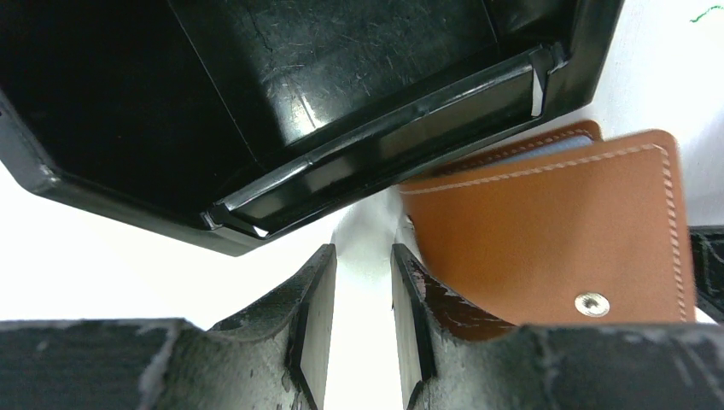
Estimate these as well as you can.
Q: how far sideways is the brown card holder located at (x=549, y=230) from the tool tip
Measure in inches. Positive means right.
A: 2.3
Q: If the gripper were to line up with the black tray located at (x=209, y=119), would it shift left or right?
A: left
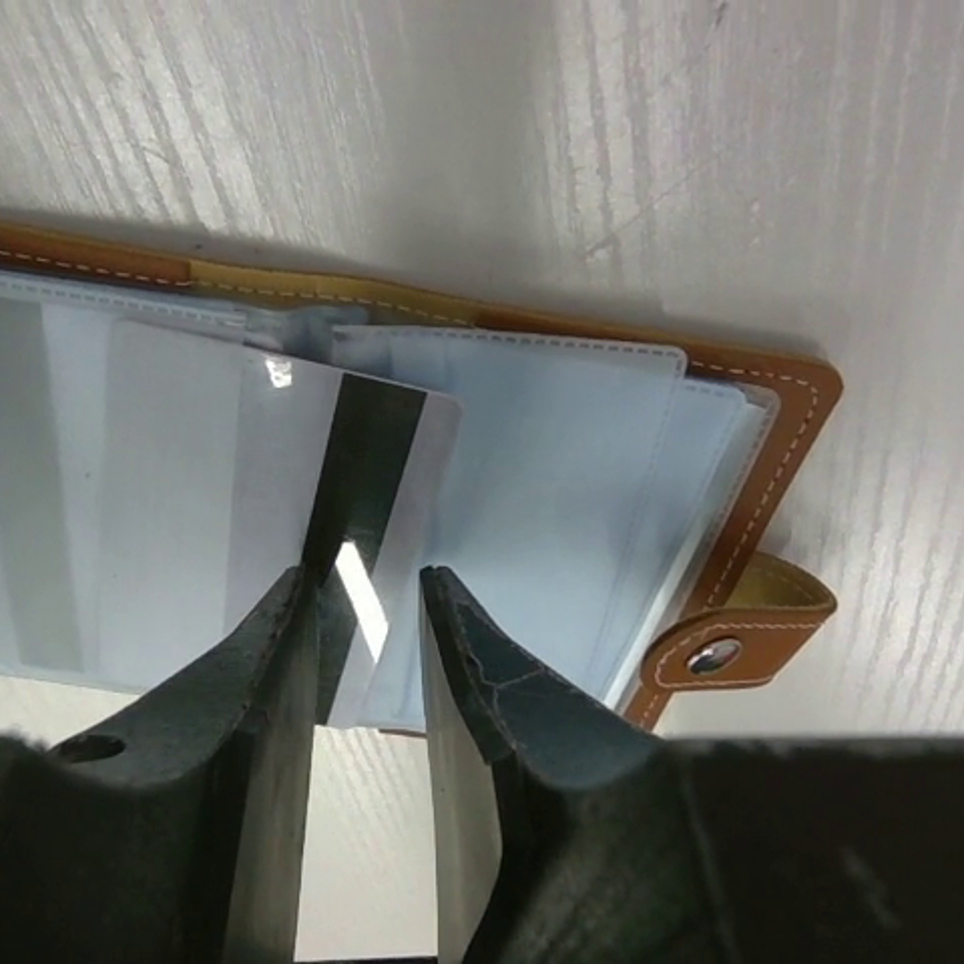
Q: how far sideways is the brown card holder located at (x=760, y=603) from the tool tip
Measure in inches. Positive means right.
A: 3.0
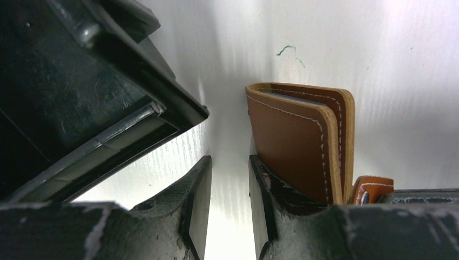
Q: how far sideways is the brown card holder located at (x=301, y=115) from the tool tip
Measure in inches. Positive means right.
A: 1.1
